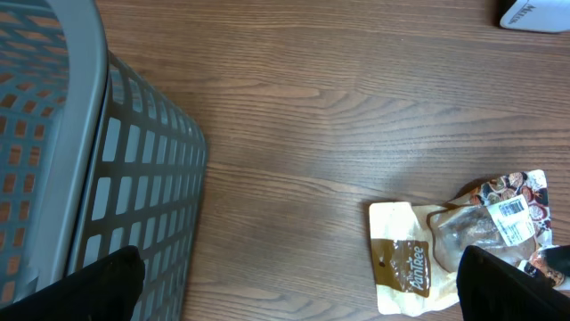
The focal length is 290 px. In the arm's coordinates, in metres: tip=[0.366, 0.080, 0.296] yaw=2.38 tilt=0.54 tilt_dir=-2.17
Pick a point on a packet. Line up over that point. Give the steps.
Packet: at (495, 219)
Going straight down, the gripper lands at: (306, 203)
Error right in the picture ≈ 0.222 m
Error up in the picture ≈ -0.013 m
Picture right, in the arm's axes = (cos(yaw), sin(yaw)) = (cos(2.38), sin(2.38)) = (-0.724, 0.690)
Picture up, in the arm's axes = (-sin(yaw), cos(yaw)) = (-0.690, -0.724)
Move = error right * picture right + error up * picture up = 0.222 * (-0.724, 0.690) + (-0.013) * (-0.690, -0.724) = (-0.152, 0.163) m
New position = tip + move = (0.366, 0.080) + (-0.152, 0.163) = (0.214, 0.243) m
Distance to move = sqrt((-0.152)^2 + 0.163^2) = 0.223 m
Lined up before moving (within 0.02 m)? 0.223 >= 0.02, so no
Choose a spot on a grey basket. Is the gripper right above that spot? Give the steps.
Grey basket: at (103, 154)
Going straight down, the gripper lands at: (306, 203)
Error right in the picture ≈ -0.110 m
Error up in the picture ≈ 0.042 m
Picture right, in the arm's axes = (cos(yaw), sin(yaw)) = (cos(2.38), sin(2.38)) = (-0.724, 0.690)
Picture up, in the arm's axes = (-sin(yaw), cos(yaw)) = (-0.690, -0.724)
Move = error right * picture right + error up * picture up = -0.110 * (-0.724, 0.690) + 0.042 * (-0.690, -0.724) = (0.051, -0.106) m
New position = tip + move = (0.366, 0.080) + (0.051, -0.106) = (0.417, -0.026) m
Distance to move = sqrt(0.051^2 + (-0.106)^2) = 0.118 m
Lined up (within 0.02 m)? 0.118 >= 0.02, so no
